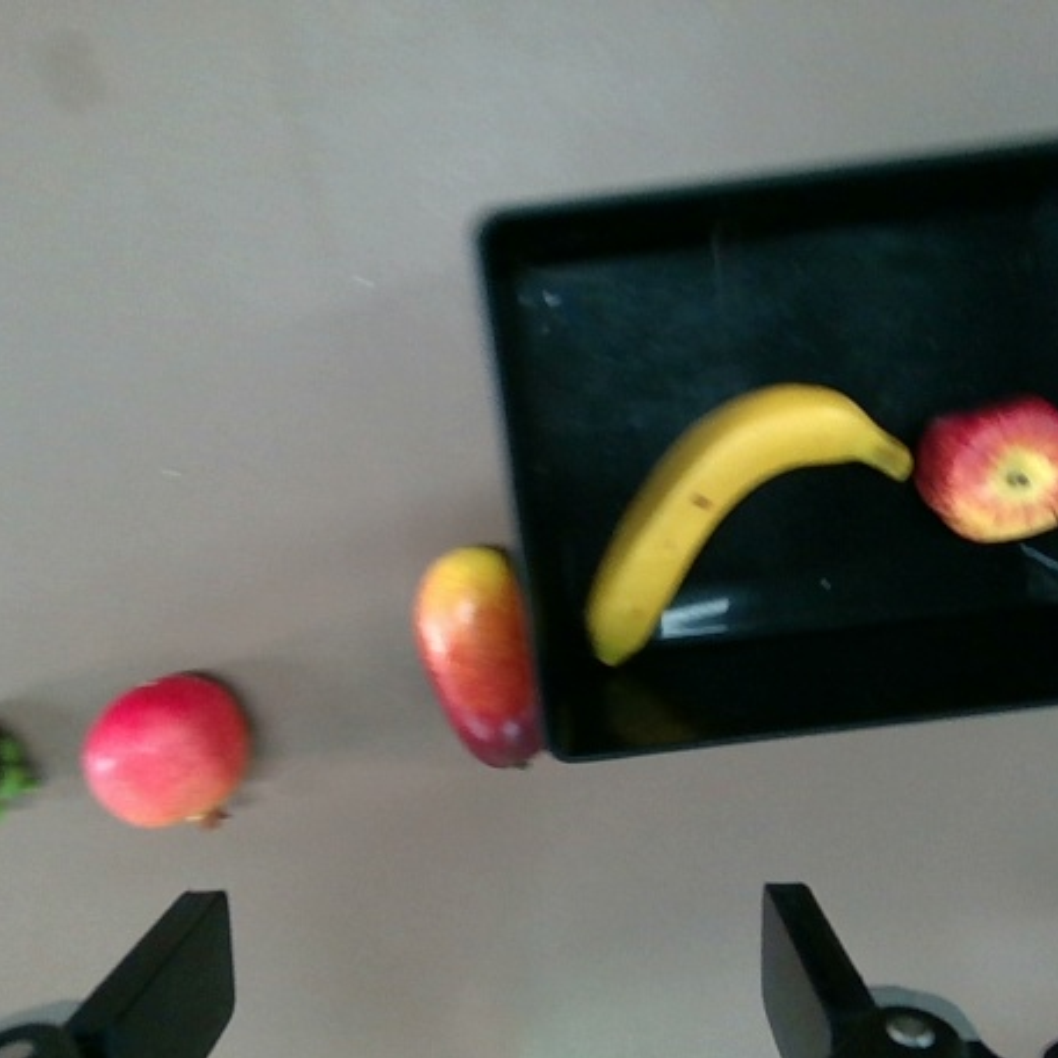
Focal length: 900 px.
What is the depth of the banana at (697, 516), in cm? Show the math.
Actual size ~ 16.0 cm
Opposite edges: (592, 584), (861, 411)
Size in the image = sqrt((861 - 592)**2 + (584 - 411)**2) = 320 px
Depth = focal length * actual size / size in the image = 900 * 16.0 / 320 = 45.0 cm
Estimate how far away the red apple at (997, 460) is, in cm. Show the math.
Actual size ~ 6.3 cm
Opposite edges: (984, 407), (1017, 538)
Size in the image = sqrt((1017 - 984)**2 + (538 - 407)**2) = 135 px
Depth = focal length * actual size / size in the image = 900 * 6.3 / 135 = 42.0 cm
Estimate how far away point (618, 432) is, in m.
0.467
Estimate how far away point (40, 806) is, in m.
0.531
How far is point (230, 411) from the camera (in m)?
0.461
